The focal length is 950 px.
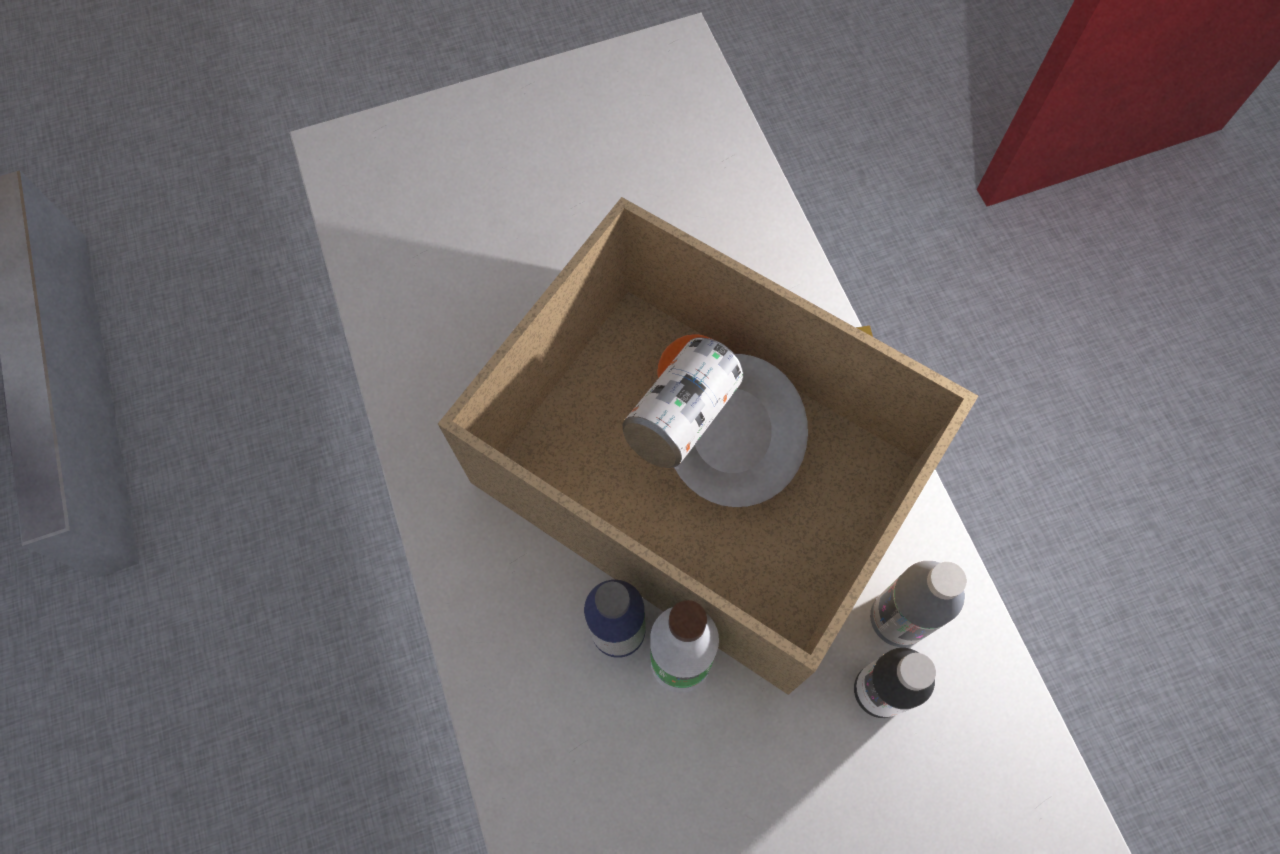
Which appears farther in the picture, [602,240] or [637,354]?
[637,354]

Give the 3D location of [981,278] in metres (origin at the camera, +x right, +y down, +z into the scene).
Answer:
(0.721, -0.313, 1.998)

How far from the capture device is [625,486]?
1.022 metres

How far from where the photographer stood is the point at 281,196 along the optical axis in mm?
2102

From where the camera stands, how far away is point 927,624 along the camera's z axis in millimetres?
844

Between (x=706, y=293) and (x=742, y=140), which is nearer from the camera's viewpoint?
(x=706, y=293)

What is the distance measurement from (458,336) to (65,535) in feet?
3.093

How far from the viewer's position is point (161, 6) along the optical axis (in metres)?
2.317

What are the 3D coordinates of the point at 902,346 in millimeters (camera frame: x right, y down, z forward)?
(538, -165, 1940)

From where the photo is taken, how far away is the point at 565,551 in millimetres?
999

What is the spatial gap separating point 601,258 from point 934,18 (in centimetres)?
169.1

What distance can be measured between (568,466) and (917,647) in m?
0.408

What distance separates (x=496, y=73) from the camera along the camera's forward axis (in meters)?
1.242

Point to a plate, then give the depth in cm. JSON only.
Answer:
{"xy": [750, 440], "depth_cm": 99.7}

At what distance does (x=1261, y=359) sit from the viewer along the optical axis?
191.8 centimetres

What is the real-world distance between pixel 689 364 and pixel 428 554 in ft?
1.143

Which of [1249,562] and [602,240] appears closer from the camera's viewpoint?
[602,240]

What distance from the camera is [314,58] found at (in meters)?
2.249
